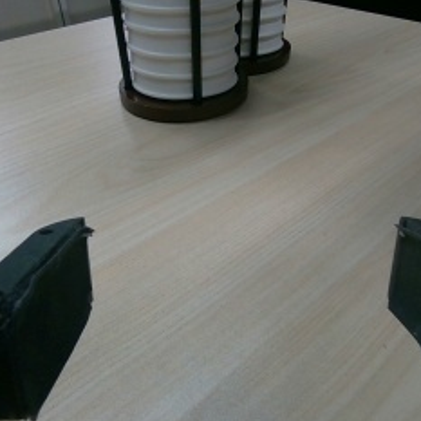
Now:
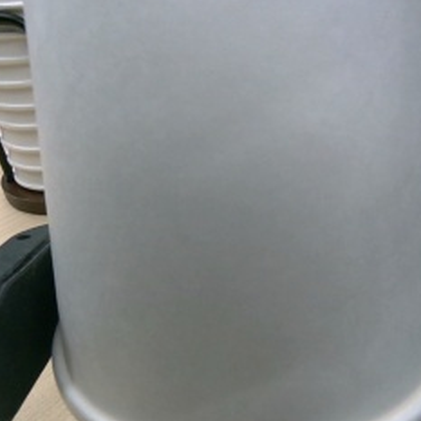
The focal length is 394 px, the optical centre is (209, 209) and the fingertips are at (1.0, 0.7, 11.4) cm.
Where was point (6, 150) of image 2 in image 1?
[130, 57]
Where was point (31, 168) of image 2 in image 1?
[159, 76]
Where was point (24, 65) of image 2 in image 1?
out of view
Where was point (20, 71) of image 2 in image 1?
out of view
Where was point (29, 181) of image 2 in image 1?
[152, 89]
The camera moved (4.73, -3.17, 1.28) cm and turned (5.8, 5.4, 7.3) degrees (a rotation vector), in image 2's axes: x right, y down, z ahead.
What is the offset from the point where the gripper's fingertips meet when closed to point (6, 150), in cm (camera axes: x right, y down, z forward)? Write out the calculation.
In image 1: (130, 57)
Lens distortion: small
Corrected for the turn = (130, 57) rotated by (-5.8, -5.4, -7.3) degrees = (78, 111)
Parallax in x = 78 - 6 = 72 px
Pixels from centre = 78 - 209 = -131 px
Depth = (focal length · move right - pixels from centre · move ahead) / parallax = (394 · 4.73 - (-131) · 1.28) / 72 = (1863.62 - (-167.68)) / 72 = 2031.3 / 72 = 28.2 cm
Right of the camera ≈ -14.7 cm
Down from the camera ≈ -4.3 cm
From the fingertips = (right, down, depth) - fingertips = (-14.7, -4.3, 28.2) - (1.0, 0.7, 11.4) = (-15.7, -5.0, 16.8) cm
Between the fingers? no
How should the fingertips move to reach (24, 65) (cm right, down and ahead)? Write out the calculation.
In image 1: out of view, so can't triangulate
Depth by eye ≈ 23.4 cm
Right of the camera = (x - centre x) · depth / focal length = (24 - 209) · 23.4 / 394 = -11.0 cm
Down from the camera = (y - centre y) · depth / focal length = (65 - 209) · 23.4 / 394 = -8.6 cm
From the fingertips = (right, down, depth) - fingertips = (-11.0, -8.6, 23.4) - (1.0, 0.7, 11.4) = (-12.0, -9.3, 12.0) cm
Between the fingers? no
